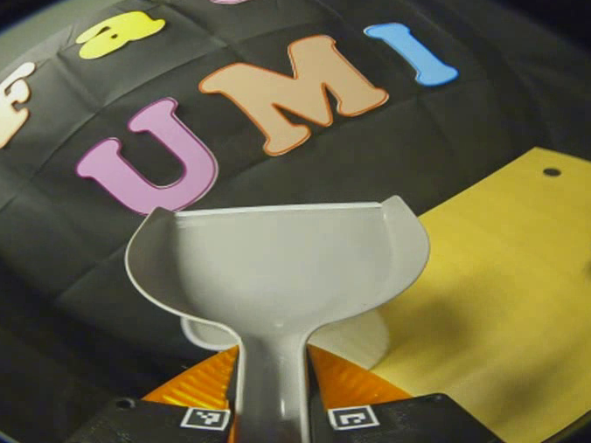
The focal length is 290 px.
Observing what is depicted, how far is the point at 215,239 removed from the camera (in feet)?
0.642

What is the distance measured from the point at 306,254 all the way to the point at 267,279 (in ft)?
0.106

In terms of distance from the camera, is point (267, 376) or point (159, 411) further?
point (267, 376)

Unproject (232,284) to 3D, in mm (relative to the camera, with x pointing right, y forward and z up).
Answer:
(-40, 171, -46)

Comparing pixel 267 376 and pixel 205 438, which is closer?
pixel 205 438

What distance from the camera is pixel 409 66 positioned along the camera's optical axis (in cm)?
50.4

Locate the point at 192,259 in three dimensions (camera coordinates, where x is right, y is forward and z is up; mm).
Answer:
(-72, 185, -29)

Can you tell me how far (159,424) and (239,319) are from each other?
0.100m

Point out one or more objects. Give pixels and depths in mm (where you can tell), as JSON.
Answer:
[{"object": "white ribbed garbage bin", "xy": [363, 340]}, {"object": "grey-white dustpan", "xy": [277, 266], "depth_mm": 180}]

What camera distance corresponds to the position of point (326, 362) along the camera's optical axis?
10.6 centimetres

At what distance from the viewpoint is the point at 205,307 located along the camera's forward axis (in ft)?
0.518

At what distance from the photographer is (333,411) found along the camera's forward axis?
64mm

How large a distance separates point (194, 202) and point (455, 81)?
0.693 meters

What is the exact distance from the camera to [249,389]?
0.305 ft

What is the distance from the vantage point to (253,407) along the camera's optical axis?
0.085m

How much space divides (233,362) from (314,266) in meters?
0.093

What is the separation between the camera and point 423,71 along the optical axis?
1.671 feet
